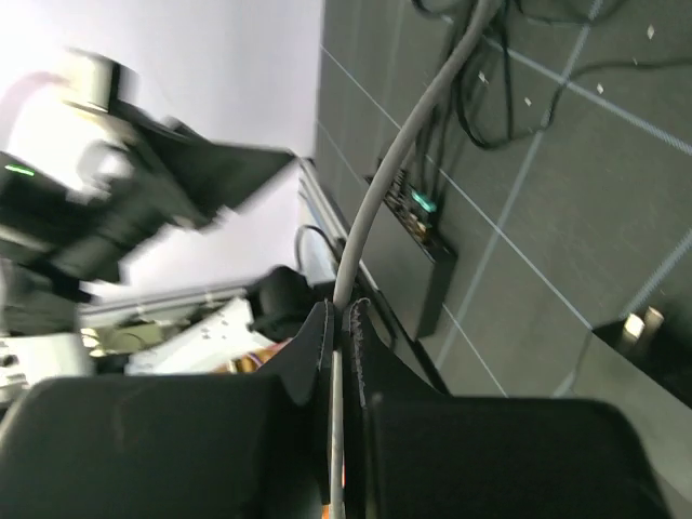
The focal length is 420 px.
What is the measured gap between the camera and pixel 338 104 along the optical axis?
1.869ft

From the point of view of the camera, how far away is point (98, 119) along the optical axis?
1.014 feet

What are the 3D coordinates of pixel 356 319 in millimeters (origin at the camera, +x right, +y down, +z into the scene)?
(2, 17, 121)

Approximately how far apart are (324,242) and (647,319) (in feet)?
1.726

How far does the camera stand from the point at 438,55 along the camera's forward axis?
0.346m

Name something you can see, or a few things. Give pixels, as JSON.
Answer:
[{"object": "grey cable", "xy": [388, 171]}]

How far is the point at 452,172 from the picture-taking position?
1.163ft

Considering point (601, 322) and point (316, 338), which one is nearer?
point (316, 338)

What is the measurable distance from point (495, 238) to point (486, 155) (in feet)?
0.204

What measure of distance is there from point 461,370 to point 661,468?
0.205 meters

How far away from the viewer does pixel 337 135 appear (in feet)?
1.945

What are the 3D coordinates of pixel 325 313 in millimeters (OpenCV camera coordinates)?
(-7, 16, 128)

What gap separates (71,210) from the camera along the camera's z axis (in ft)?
1.086

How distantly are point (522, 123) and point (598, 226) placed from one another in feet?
0.277

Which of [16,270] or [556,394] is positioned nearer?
[556,394]

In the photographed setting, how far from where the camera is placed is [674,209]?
19.5 centimetres

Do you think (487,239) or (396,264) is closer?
(487,239)

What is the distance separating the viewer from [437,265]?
36.5 centimetres
